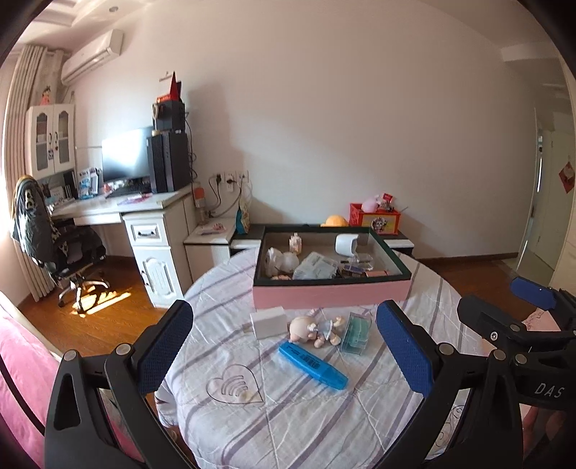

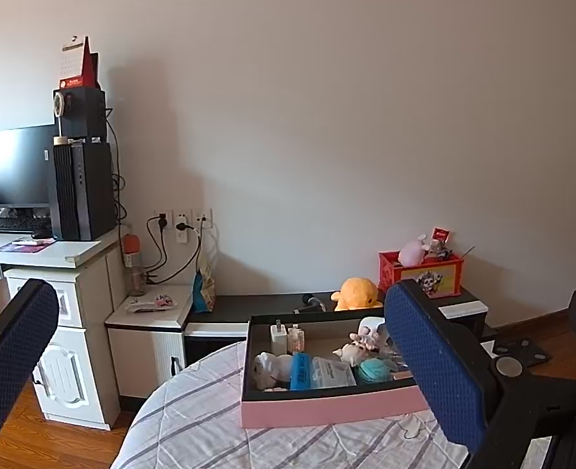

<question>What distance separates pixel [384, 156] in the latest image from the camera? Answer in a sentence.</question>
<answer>From where the picture was taken, pixel [384, 156] in the latest image is about 1.688 m away.</answer>
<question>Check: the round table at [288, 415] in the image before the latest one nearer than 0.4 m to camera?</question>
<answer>yes</answer>
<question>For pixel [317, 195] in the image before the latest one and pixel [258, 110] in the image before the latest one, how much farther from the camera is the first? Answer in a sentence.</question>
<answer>Taking pixel [258, 110] in the image before the latest one as the reference, pixel [317, 195] in the image before the latest one is farther away by 0.228 m.</answer>
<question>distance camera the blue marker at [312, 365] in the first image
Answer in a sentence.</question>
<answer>The estimated depth of the blue marker at [312, 365] in the first image from the camera is 0.243 m.</answer>
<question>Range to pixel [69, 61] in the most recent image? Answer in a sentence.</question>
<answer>Pixel [69, 61] in the most recent image appears at a camera distance of 1.272 m.</answer>
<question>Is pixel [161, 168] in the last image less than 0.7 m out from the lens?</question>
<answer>no</answer>
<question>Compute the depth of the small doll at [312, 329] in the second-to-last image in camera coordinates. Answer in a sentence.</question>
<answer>The small doll at [312, 329] in the second-to-last image has a depth from the camera of 0.277 m.</answer>
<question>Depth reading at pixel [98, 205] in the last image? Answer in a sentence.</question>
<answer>Pixel [98, 205] in the last image is at a depth of 1.405 m.</answer>
